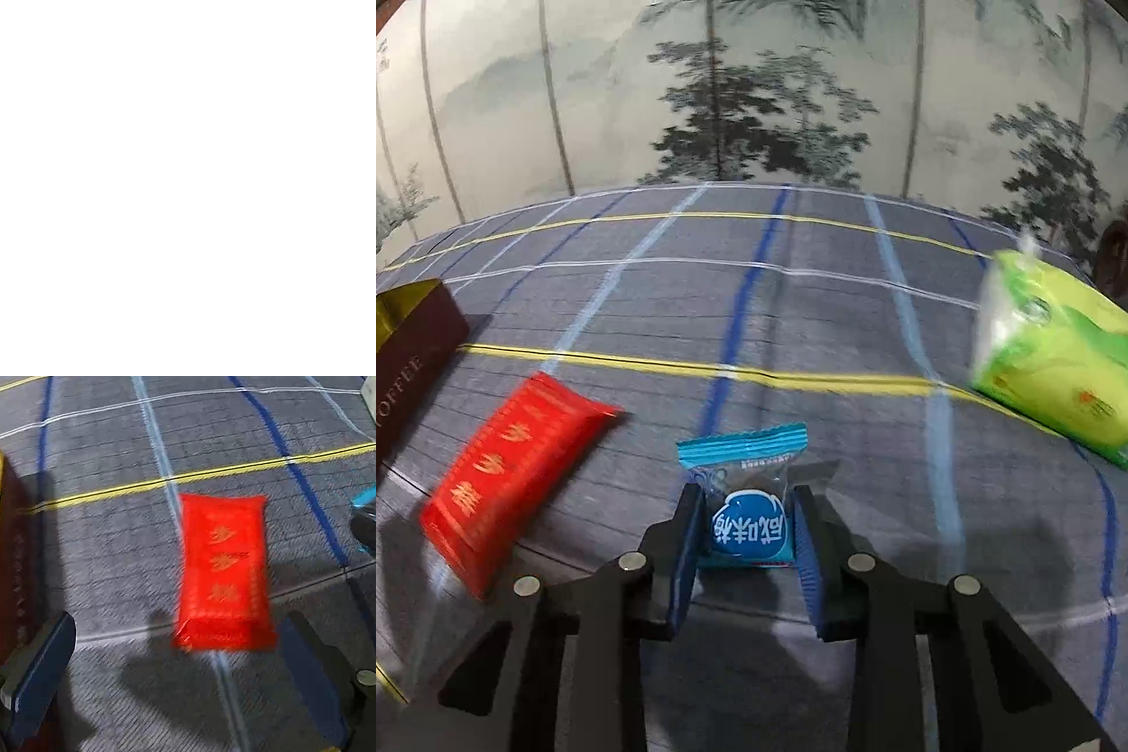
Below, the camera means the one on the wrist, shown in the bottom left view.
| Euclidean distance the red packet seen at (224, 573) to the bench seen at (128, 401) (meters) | 0.21 |
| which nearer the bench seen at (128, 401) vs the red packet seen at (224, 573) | red packet |
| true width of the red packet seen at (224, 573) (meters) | 0.05 |
